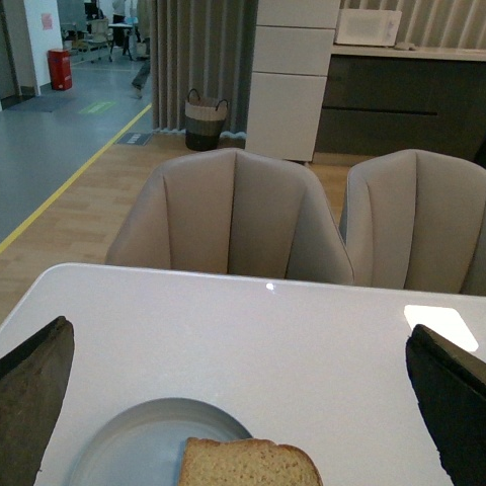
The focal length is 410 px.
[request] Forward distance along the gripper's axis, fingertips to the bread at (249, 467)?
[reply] approximately 0.156m
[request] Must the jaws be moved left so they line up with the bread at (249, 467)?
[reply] nope
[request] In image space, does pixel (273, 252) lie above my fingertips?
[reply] yep
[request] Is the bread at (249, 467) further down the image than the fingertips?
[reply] yep
